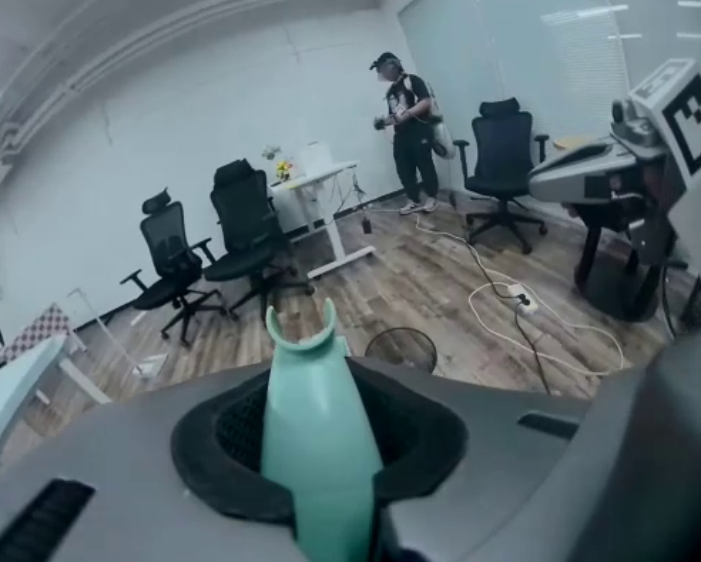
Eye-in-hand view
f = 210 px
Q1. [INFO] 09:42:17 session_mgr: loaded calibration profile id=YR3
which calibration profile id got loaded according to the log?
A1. The log shows calibration profile YR3 was loaded.

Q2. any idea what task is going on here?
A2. It's not clear, but it looks like a robot or gripper is being run or tested in an office-like room while a person stands by the wall.

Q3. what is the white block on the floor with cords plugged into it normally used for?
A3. It's a power strip, used to supply electricity to several devices from one outlet.

Q4. Camera-wise, the point at x=141, y=203 or the point at x=392, y=169, which is closer?
A4. the point at x=141, y=203

Q5. How far away from the viewer does the point at x=137, y=203 sit? Report lengths in cm.
A5. ~169 cm

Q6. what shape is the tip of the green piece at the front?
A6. It's an open C-shape, like a two-pronged crescent.

Q7. As seen in the photo, which lies farther from the camera: the trash can seen at x=402, y=348 or the point at x=158, y=253?
A7. the point at x=158, y=253

